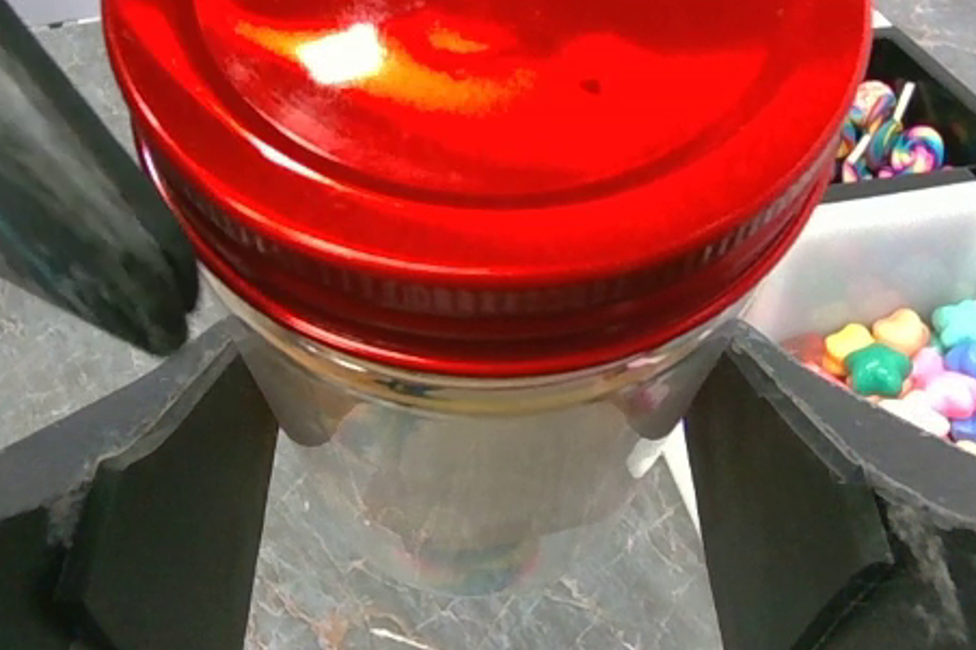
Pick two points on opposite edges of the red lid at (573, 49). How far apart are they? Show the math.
Physical span ~ 5.6 cm
Endpoints: (109, 49), (869, 49)
Span in pixels = 869 - 109 = 760 px
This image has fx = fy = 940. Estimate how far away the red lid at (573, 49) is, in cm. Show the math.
Distance from the camera = focal length * physical span / span in pixels = 940 * 5.6 / 760 = 6.9 cm
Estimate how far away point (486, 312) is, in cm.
6.4
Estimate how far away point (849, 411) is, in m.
0.10
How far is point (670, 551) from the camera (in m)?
0.32
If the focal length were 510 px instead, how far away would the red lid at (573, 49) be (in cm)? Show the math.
Distance from the camera = focal length * physical span / span in pixels = 510 * 5.6 / 760 = 3.8 cm
